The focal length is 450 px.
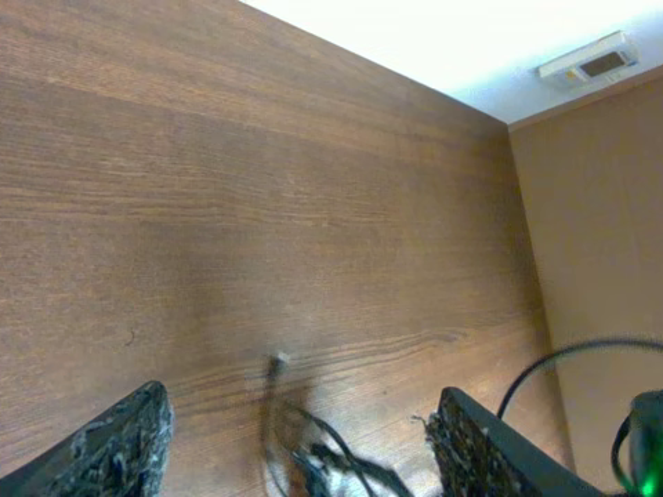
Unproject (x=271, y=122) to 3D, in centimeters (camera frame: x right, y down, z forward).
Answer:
(-6.5, -13.6, 48.0)

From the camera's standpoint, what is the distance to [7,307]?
10.90 inches

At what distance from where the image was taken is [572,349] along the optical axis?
93.1 centimetres

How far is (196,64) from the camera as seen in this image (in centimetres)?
42.1

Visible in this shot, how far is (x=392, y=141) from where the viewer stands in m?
0.652

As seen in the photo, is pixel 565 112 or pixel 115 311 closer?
pixel 115 311

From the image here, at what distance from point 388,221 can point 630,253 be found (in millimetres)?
566

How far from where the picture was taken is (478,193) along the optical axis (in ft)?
2.737

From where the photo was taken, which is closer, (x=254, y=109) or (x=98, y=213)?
(x=98, y=213)

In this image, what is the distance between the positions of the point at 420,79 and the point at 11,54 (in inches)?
23.17

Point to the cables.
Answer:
(325, 463)

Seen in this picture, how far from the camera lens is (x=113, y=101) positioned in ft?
1.160

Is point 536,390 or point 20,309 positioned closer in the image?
point 20,309

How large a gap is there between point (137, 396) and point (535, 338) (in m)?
0.947

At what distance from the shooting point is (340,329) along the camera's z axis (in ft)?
1.639

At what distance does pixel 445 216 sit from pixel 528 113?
413 millimetres

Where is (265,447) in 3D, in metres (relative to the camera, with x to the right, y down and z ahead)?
(-0.059, 0.180, 0.401)

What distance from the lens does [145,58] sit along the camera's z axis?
382 mm
